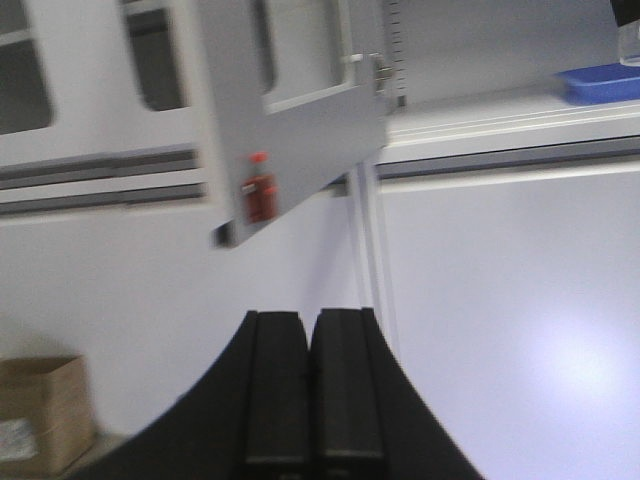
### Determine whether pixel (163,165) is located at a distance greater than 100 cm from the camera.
No.

